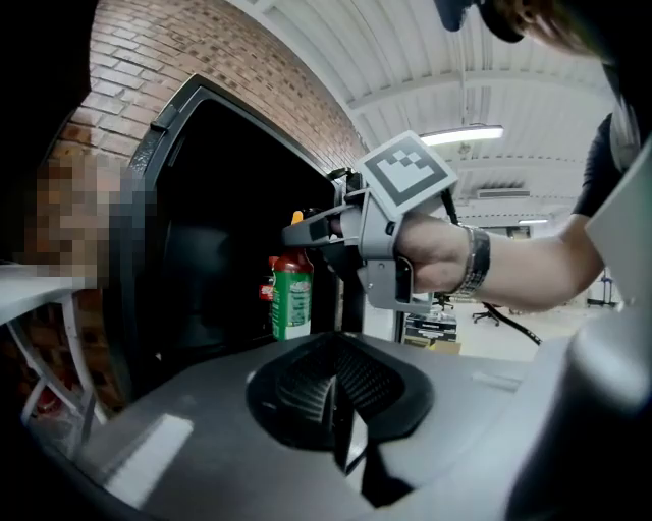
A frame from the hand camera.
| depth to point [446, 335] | 107.1 centimeters |
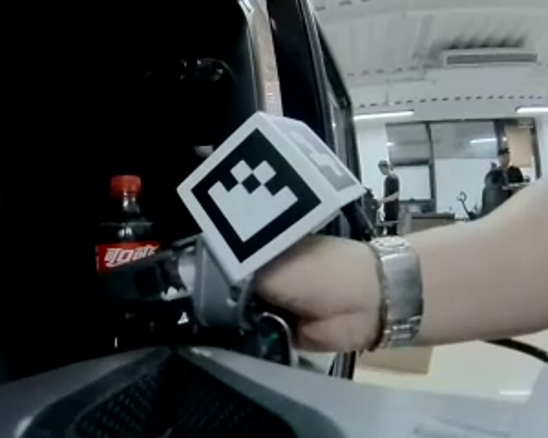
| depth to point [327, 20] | 272.5 centimeters |
